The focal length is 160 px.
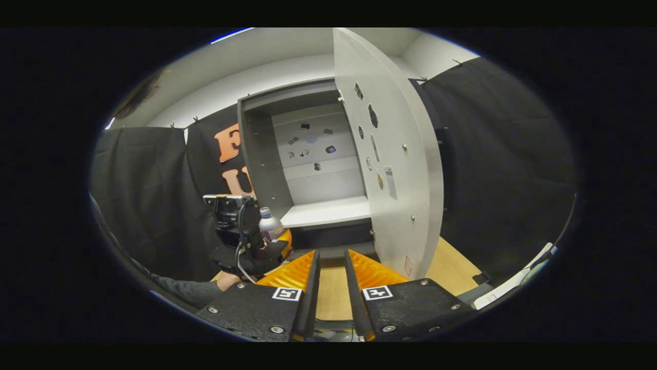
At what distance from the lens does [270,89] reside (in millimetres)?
372

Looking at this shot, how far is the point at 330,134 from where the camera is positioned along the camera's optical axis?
0.737 metres

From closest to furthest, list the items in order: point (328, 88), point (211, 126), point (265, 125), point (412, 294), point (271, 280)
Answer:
point (412, 294) → point (271, 280) → point (328, 88) → point (265, 125) → point (211, 126)

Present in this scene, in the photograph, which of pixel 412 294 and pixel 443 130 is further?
pixel 443 130

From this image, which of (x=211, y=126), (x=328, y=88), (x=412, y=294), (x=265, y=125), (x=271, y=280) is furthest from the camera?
(x=211, y=126)

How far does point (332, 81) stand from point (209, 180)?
1.145 metres

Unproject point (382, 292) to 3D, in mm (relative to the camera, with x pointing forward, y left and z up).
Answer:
(67, -30, -61)

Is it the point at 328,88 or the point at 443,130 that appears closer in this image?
the point at 328,88

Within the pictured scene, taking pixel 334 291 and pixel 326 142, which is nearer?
pixel 334 291

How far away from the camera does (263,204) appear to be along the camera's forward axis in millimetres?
522

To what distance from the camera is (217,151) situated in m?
0.895

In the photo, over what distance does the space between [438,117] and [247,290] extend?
1.229 m

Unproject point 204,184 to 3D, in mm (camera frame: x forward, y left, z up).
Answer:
(911, 994, 114)

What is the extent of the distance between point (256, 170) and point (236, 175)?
0.646 m

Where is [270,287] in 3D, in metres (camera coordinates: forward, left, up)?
(0.072, 0.035, -0.061)

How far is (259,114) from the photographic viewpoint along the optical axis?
0.518 m

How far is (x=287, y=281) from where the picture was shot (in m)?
0.091

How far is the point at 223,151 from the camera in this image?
2.956 ft

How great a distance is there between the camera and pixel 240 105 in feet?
1.214

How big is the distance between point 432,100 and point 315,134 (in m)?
0.911

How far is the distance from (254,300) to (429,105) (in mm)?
1255

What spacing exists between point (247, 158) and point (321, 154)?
41.9cm

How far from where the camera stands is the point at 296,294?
0.226 ft
